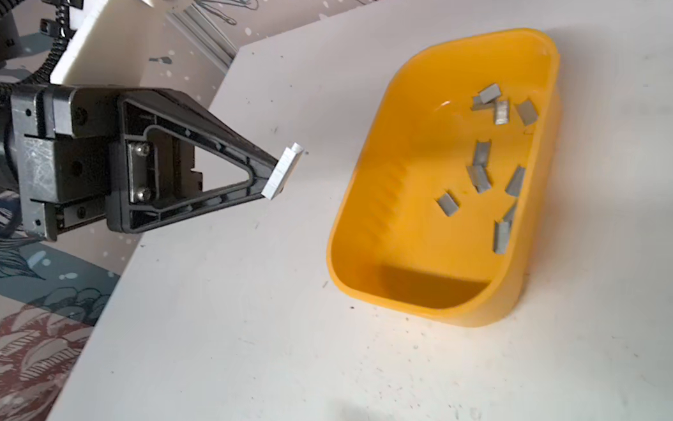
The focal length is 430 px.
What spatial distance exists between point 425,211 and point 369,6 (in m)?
0.385

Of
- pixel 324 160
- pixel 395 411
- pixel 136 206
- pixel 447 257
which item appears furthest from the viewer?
pixel 324 160

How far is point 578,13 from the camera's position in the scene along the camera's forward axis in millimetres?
407

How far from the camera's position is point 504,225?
13.76 inches

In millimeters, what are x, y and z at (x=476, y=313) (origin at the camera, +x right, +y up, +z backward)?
(95, -65, -283)

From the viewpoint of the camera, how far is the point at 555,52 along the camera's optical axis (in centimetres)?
32.2

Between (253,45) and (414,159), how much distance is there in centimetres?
53.0

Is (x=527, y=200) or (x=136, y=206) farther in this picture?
(x=527, y=200)

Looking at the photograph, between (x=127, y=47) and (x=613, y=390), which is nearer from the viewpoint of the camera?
(x=127, y=47)

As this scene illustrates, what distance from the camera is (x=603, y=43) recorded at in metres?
0.376

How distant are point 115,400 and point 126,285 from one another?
0.175 m

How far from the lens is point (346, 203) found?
388 millimetres

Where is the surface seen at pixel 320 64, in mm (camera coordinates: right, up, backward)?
(-21, 208, -657)

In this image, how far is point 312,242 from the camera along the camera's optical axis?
489 millimetres

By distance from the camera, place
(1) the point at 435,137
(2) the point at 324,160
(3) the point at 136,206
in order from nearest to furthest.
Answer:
(3) the point at 136,206
(1) the point at 435,137
(2) the point at 324,160

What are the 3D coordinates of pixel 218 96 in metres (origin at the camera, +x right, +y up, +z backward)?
(-0.217, 0.199, -0.824)

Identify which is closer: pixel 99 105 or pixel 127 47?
pixel 99 105

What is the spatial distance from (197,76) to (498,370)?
79.2 centimetres

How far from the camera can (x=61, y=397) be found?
25.90 inches

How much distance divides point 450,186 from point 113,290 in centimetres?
64.4

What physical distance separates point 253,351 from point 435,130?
11.49 inches

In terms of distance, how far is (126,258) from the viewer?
31.41 inches

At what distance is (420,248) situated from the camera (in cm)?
39.3
